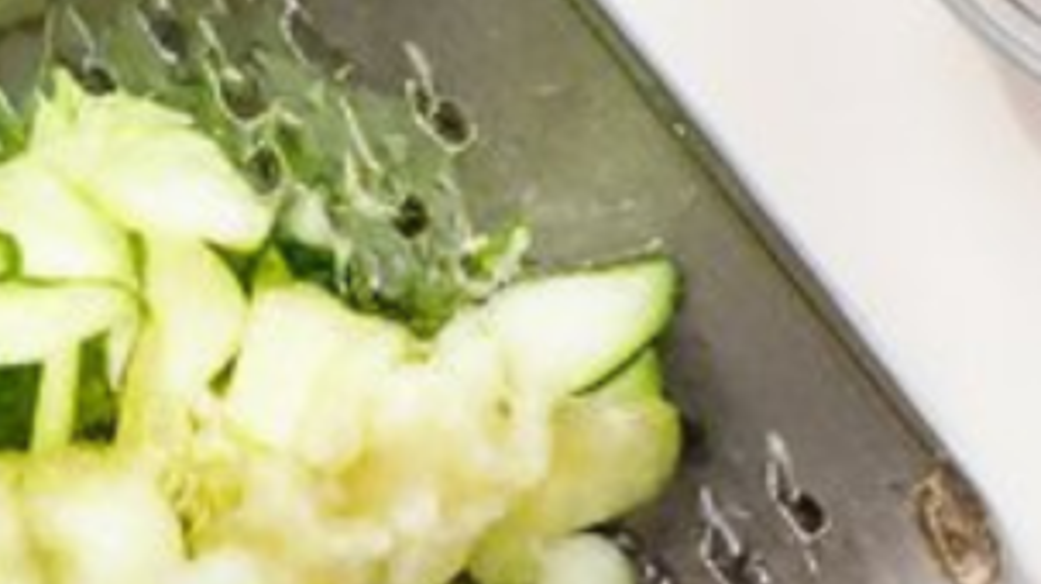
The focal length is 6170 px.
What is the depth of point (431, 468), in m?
0.60
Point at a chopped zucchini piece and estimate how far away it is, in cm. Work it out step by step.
Position in the image: (149, 170)
Endpoints: (39, 108), (269, 235)
Apparent size = √((269 − 39)² + (235 − 108)²) = 263 px
True size ≈ 2.6 cm
Depth = focal length × true size / apparent size = 6170 × 2.6 / 263 = 61.0 cm
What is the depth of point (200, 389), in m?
0.61
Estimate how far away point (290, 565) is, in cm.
59.8
